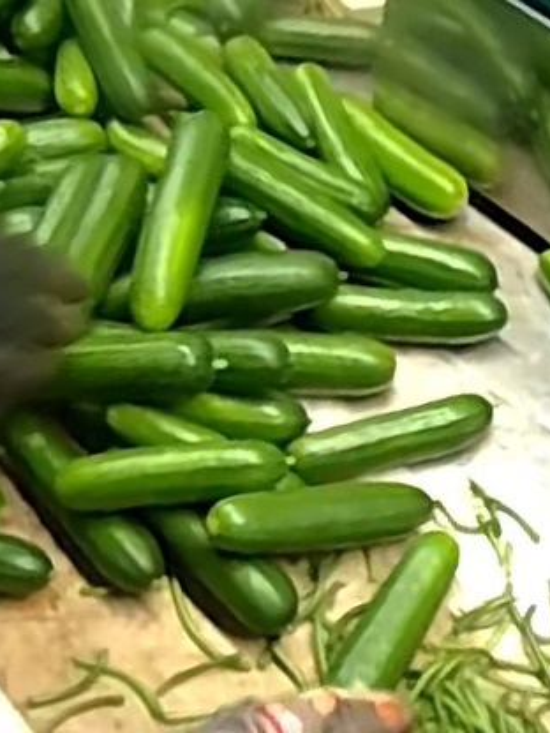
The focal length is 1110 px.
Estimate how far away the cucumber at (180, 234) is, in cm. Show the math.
Endpoints: (212, 112), (144, 329)
Actual size ≈ 11.8 cm
Size in pixels = √((212 - 144)² + (329 - 112)²) = 227 px
Distance from the camera = focal length · actual size / size in pixels = 1110 · 11.8 / 227 = 57.7 cm
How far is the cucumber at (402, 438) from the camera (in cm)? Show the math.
Endpoints: (290, 467), (493, 415)
Actual size ≈ 10.8 cm
Size in pixels = √((493 - 290)² + (467 - 415)²) = 210 px
Distance from the camera = focal length · actual size / size in pixels = 1110 · 10.8 / 210 = 57.1 cm
